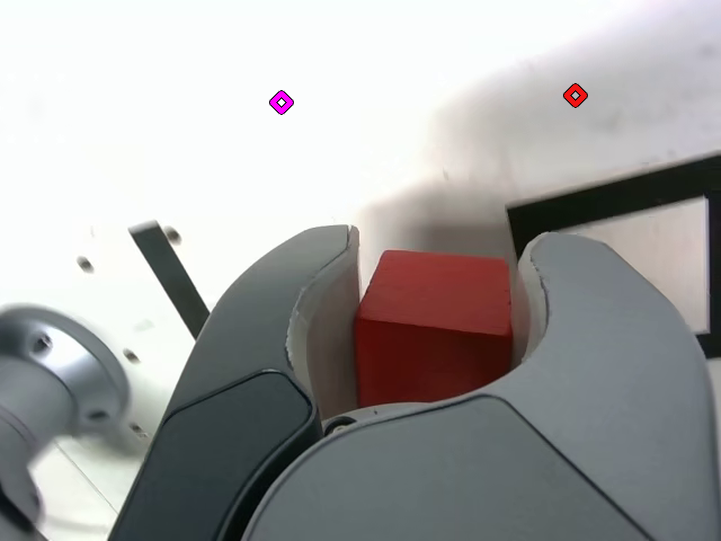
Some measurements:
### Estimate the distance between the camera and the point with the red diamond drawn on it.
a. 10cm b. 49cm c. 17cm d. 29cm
c

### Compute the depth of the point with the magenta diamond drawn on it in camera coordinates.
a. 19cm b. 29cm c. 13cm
a

